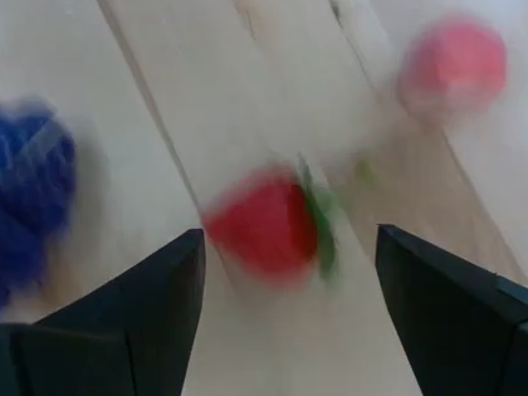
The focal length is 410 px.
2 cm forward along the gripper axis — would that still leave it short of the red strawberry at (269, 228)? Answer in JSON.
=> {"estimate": false}
